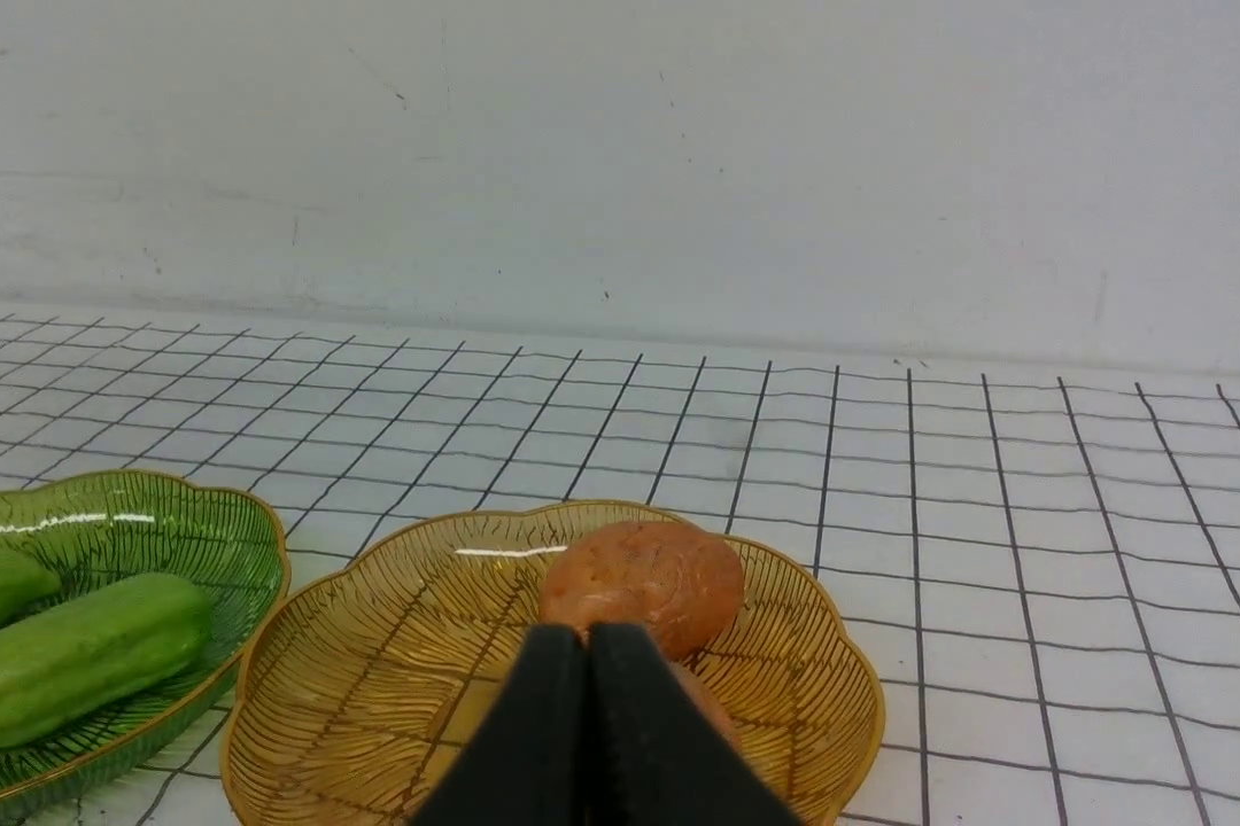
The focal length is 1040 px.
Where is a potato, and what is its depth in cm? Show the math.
Pixel: (645, 571)
Edge pixels: (555, 561), (740, 607)
Size in pixels = √((740 − 555)² + (607 − 561)²) = 191 px
True size ≈ 8.4 cm
Distance from the camera = focal length × true size / size in pixels = 1040 × 8.4 / 191 = 45.7 cm
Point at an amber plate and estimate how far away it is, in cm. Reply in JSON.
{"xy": [379, 657], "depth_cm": 47.5}
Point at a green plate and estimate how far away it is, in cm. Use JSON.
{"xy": [114, 523], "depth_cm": 55.8}
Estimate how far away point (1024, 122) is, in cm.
67.0
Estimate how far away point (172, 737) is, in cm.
41.6
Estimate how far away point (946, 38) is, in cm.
65.8
